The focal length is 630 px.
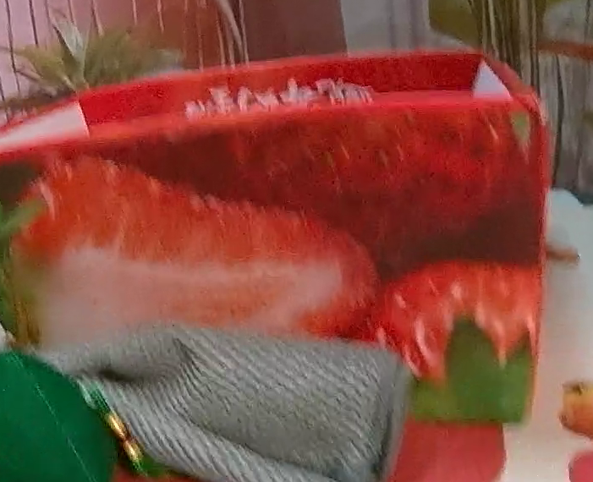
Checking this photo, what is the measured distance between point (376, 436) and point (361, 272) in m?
0.059

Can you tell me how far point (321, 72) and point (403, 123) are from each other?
0.238 meters

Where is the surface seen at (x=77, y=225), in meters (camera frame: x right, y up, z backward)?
(-0.088, 0.008, -0.246)

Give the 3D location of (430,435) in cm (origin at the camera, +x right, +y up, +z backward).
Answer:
(5.3, -7.6, -23.9)

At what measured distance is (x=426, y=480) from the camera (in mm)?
217

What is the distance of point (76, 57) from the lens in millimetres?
762

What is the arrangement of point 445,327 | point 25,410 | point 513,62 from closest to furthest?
point 25,410 < point 445,327 < point 513,62

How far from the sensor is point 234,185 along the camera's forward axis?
0.225m

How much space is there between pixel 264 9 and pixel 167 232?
0.520m

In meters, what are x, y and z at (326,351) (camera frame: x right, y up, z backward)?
(0.011, -0.039, -0.223)

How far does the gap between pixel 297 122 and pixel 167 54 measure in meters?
0.576

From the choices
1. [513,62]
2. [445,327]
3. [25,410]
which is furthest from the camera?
[513,62]

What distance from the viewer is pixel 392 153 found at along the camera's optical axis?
8.23 inches

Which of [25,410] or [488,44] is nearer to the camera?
[25,410]

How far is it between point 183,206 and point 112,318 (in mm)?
62

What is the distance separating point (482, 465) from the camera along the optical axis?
0.722ft

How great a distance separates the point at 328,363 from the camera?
0.718ft

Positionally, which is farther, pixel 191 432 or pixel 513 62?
pixel 513 62

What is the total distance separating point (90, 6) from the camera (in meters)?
0.731

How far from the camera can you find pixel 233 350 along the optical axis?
22.7 cm

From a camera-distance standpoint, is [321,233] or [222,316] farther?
[222,316]

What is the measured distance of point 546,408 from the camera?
9.74 inches
